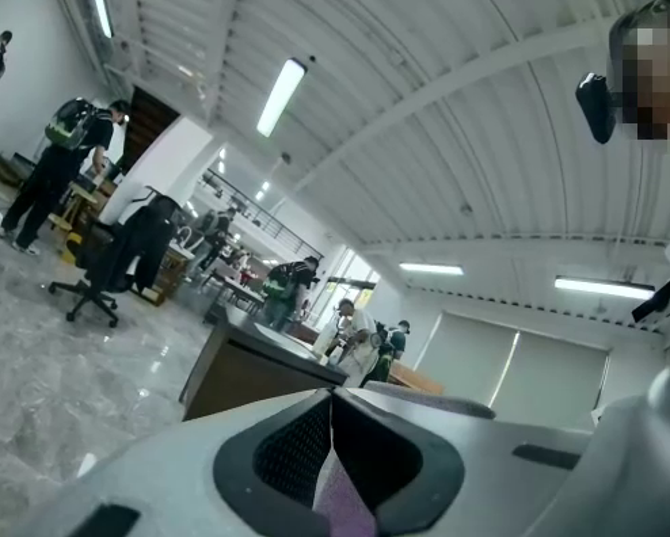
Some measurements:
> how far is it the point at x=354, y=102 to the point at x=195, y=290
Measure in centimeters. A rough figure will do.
340 centimeters
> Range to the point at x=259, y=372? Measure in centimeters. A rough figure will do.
88 centimeters
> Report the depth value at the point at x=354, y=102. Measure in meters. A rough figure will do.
1.74 meters
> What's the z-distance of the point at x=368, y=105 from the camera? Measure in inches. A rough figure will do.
67 inches
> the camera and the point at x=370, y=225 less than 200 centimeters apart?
no
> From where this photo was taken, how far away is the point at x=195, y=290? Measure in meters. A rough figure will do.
2.96 meters
